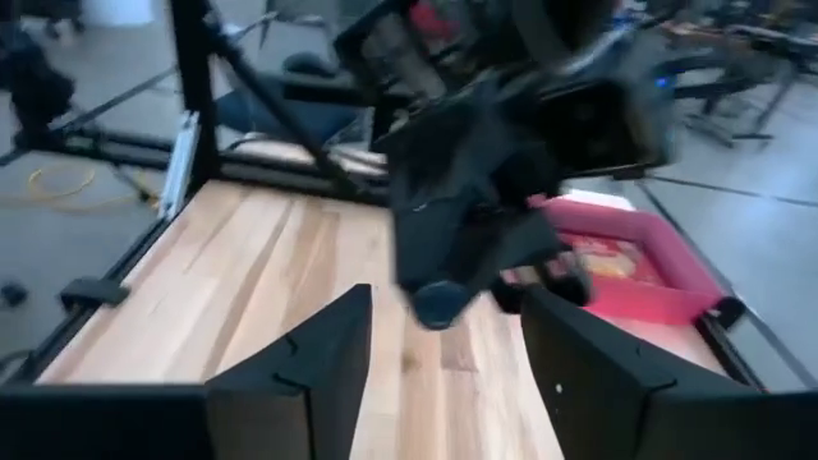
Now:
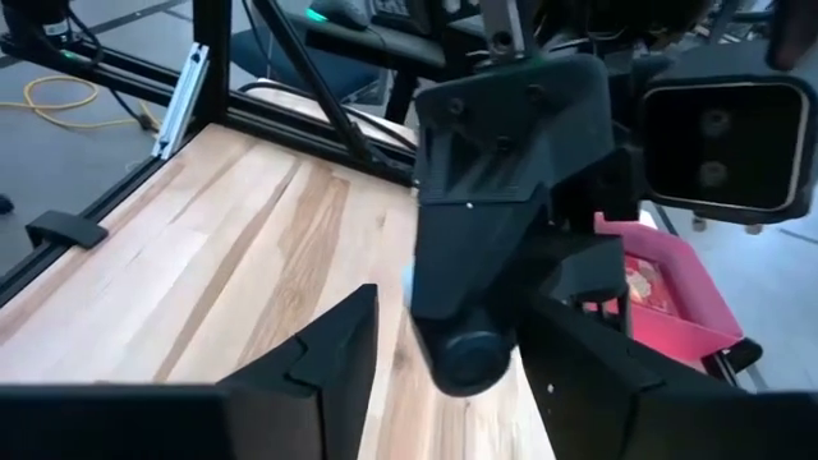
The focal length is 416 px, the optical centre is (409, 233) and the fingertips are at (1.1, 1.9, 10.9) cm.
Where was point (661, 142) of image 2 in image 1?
[556, 133]
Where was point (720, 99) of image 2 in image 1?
[581, 96]
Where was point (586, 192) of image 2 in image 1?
[513, 183]
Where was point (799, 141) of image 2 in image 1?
[627, 112]
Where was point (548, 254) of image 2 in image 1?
[489, 233]
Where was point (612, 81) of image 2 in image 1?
[504, 103]
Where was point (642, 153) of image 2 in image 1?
[544, 145]
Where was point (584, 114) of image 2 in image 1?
[482, 132]
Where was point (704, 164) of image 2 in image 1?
[589, 140]
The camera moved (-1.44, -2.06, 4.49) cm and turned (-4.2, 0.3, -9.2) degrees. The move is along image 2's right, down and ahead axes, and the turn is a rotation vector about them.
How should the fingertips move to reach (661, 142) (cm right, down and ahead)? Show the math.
Same point in image 1: (556, 133)
Lens distortion: small
With the camera's turn undone = (556, 133) rotated by (4.2, -0.3, 9.2) degrees = (573, 126)
Parallax in x = 573 - 661 = -88 px
Pixels from centre = 573 - 409 = 164 px
Depth = (focal length · move right - pixels from centre · move ahead) / parallax = (416 · (-1.44) - 164 · 4.49) / (-88) = (-599.04 - 736.36) / (-88) = -1335.4 / (-88) = 15.2 cm
Right of the camera = (x - centre x) · depth / focal length = (661 - 409) · 15.2 / 416 = 9.2 cm
Down from the camera = (y - centre y) · depth / focal length = (142 - 233) · 15.2 / 416 = -3.3 cm
Offset = (right, down, depth) - fingertips = (9.2, -3.3, 15.2) - (1.1, 1.9, 10.9) = (8.1, -5.2, 4.3) cm
Between the fingers? no
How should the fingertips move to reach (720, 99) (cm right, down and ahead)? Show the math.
Same point in image 1: (581, 96)
Lens distortion: small
With the camera's turn undone = (581, 96) rotated by (4.2, -0.3, 9.2) degrees = (605, 92)
Parallax in x = 605 - 720 = -115 px
Pixels from centre = 605 - 409 = 196 px
Depth = (focal length · move right - pixels from centre · move ahead) / parallax = (416 · (-1.44) - 196 · 4.49) / (-115) = (-599.04 - 880.04) / (-115) = -1479.08 / (-115) = 12.9 cm
Right of the camera ≈ 9.8 cm
Down from the camera ≈ -4.2 cm
Offset = (right, down, depth) - fingertips = (9.8, -4.2, 12.9) - (1.1, 1.9, 10.9) = (8.7, -6.1, 2.0) cm
Between the fingers? no
